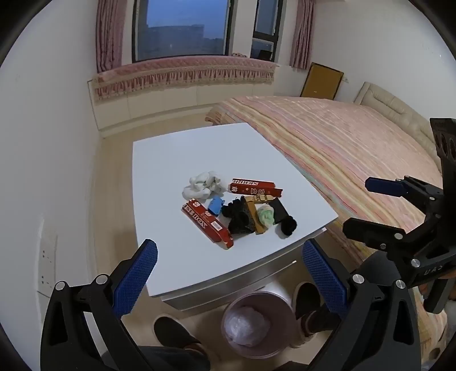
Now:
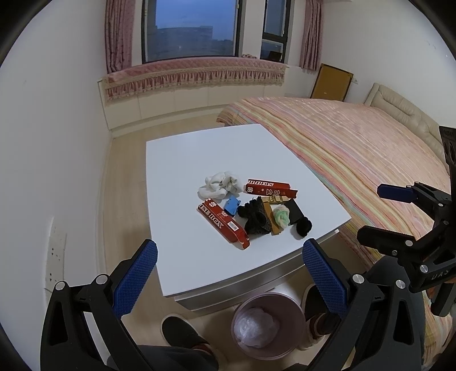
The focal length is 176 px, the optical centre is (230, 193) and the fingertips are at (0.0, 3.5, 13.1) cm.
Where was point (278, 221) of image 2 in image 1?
[263, 220]
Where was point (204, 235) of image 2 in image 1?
[188, 235]
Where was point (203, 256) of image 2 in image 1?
[187, 256]
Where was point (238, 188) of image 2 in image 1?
[222, 188]
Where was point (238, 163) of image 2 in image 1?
[223, 163]
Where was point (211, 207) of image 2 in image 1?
[194, 207]
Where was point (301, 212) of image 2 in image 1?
[286, 211]
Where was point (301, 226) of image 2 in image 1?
[286, 225]
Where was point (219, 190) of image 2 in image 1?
[203, 190]
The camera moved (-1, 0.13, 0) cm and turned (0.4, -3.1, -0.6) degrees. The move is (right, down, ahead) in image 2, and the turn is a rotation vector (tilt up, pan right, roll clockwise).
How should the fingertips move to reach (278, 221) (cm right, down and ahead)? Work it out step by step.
In image 1: (263, 220)
Lens distortion: small
Without the rotation = (263, 220) rotated by (-0.4, 3.1, 0.6) degrees = (273, 222)
Parallax in x = 273 - 278 = -5 px, too small to triangulate
Depth: about 25.6 cm
Right of the camera: about 7.4 cm
Down from the camera: about 4.2 cm
From the fingertips = (right, down, depth) - fingertips = (7.4, 4.2, 25.6) - (0.0, 3.5, 13.1) = (7.4, 0.7, 12.5) cm
Between the fingers? no
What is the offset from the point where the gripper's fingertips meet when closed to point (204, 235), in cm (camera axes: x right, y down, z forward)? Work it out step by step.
In image 1: (188, 235)
Lens distortion: small
Without the rotation = (188, 235) rotated by (-0.4, 3.1, 0.6) degrees = (197, 235)
Parallax in x = 197 - 204 = -7 px, too small to triangulate
Depth: about 24.7 cm
Right of the camera: about -3.7 cm
Down from the camera: about 6.1 cm
From the fingertips = (right, down, depth) - fingertips = (-3.7, 6.1, 24.7) - (0.0, 3.5, 13.1) = (-3.7, 2.6, 11.6) cm
Between the fingers? no
